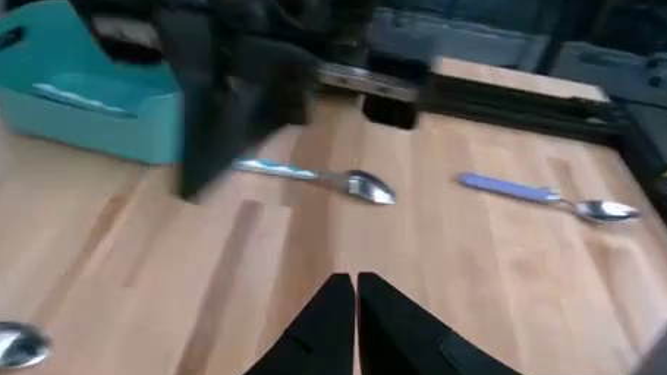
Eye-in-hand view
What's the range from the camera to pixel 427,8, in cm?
Looks like 364.3 centimeters.
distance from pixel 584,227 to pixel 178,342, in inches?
About 15.0 inches, straight-line.
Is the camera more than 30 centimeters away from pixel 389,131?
Yes.
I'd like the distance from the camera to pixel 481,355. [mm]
About 67 millimeters.
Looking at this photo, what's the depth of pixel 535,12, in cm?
Approximately 332.4 centimeters.
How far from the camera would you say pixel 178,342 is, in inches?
That's 11.5 inches.
